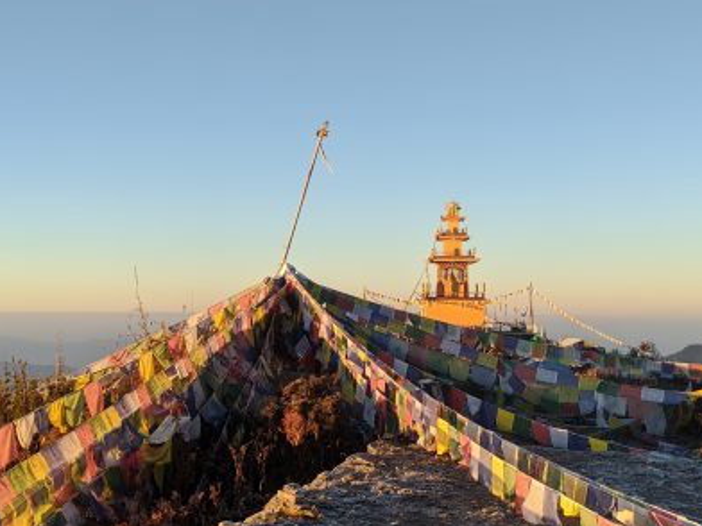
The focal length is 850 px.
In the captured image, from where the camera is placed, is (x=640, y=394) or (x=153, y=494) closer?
(x=153, y=494)

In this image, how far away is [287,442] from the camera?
9.17 meters

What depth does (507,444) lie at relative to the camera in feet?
25.3

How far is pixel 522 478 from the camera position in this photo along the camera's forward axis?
7.02m

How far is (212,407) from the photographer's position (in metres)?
9.63

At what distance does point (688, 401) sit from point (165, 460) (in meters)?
7.44

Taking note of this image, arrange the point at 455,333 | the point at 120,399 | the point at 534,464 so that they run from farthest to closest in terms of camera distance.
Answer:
the point at 455,333 → the point at 120,399 → the point at 534,464

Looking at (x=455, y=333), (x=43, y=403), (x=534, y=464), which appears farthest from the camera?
(x=455, y=333)

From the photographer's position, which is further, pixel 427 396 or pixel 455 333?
pixel 455 333

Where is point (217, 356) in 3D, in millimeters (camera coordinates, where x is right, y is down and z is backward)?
(-1608, 1155, -10311)

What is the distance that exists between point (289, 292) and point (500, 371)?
335cm

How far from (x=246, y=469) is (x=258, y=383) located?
2.12 m

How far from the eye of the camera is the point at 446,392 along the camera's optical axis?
1078 centimetres

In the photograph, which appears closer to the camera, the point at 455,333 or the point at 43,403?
the point at 43,403

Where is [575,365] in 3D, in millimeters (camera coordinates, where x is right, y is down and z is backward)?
(3876, 1797, -14437)

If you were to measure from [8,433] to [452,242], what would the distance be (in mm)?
29532

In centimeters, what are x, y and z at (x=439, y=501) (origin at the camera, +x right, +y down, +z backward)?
(76, 205, -718)

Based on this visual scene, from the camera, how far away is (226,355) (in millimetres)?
10535

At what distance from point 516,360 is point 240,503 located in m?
6.97

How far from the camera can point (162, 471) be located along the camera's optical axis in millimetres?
8343

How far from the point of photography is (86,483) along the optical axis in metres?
7.35

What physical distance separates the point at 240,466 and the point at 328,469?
0.90 meters

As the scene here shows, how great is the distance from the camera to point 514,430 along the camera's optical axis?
1026 cm
